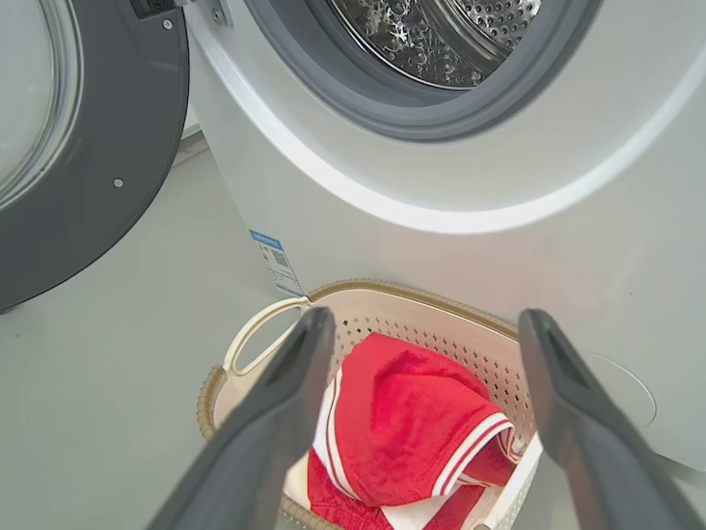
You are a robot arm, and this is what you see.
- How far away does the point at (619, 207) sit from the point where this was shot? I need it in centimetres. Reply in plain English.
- In camera coordinates, the point at (619, 207) has a depth of 30.6 cm.
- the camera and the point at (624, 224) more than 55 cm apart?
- no
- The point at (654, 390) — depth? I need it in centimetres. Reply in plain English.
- The distance between the lens and the point at (654, 390) is 37.0 cm.
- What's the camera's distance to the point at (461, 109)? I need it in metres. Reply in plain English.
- The estimated depth of the point at (461, 109) from the camera is 0.371 m.
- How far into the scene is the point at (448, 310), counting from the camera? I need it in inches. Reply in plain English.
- From where the picture was taken, the point at (448, 310) is about 18.5 in away.
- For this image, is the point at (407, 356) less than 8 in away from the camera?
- no
